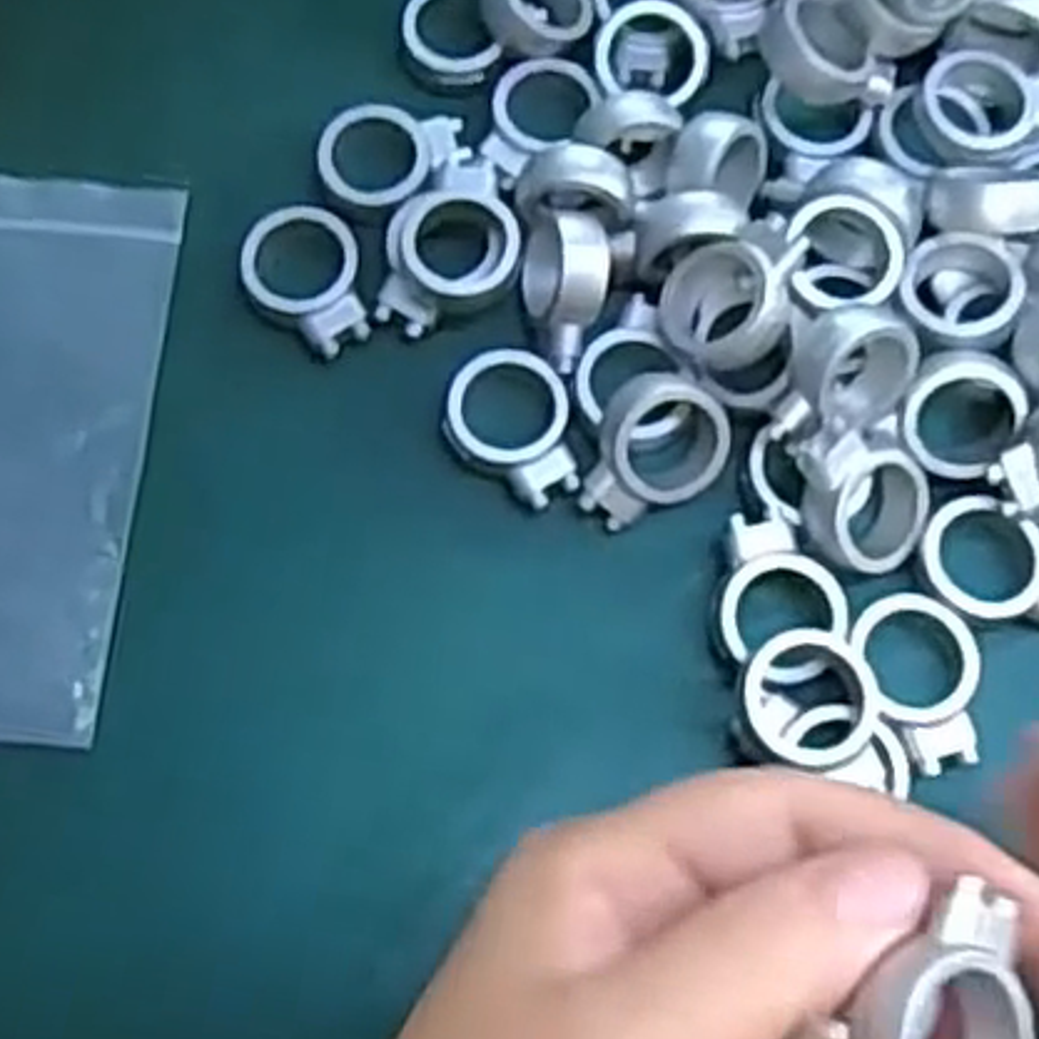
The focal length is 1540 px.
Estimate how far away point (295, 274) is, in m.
0.33
